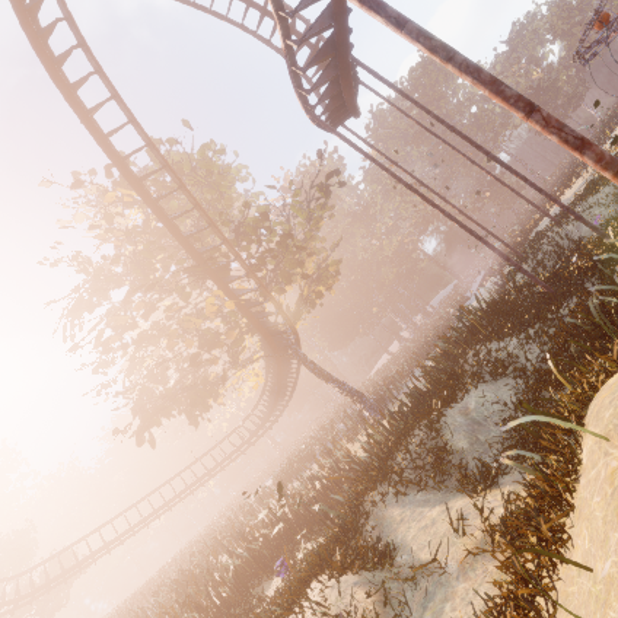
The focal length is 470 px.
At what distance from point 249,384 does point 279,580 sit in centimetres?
5367

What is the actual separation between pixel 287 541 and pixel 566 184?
26.3 metres

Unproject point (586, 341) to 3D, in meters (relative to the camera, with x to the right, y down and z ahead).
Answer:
(5.80, 0.68, 9.05)

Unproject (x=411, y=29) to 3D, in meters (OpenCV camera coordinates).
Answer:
(0.90, -2.40, 3.84)

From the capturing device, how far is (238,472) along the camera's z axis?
78572 millimetres

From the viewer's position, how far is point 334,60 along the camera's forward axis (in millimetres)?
12672

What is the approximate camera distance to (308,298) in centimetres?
3012

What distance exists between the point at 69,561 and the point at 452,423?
45.9 metres

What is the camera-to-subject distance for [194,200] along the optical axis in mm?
18809

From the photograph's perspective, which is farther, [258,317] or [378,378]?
[378,378]

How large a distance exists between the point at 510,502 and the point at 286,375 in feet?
81.5

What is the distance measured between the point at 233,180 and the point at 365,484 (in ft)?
64.1

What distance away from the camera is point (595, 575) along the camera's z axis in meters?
3.91

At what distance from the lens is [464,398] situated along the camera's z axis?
10.6m

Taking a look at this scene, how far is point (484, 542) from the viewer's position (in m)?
6.63

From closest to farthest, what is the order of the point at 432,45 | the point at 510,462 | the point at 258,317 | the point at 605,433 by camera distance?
the point at 432,45 → the point at 605,433 → the point at 510,462 → the point at 258,317

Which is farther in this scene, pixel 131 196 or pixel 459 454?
pixel 131 196

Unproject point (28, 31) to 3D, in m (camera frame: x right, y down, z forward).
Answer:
(-9.05, -9.16, 16.36)

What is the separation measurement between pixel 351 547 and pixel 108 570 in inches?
3015

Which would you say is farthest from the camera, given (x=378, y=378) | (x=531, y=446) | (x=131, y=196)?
(x=378, y=378)

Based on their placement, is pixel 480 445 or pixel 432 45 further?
pixel 480 445

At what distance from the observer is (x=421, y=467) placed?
9930mm

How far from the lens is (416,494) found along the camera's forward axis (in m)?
9.55
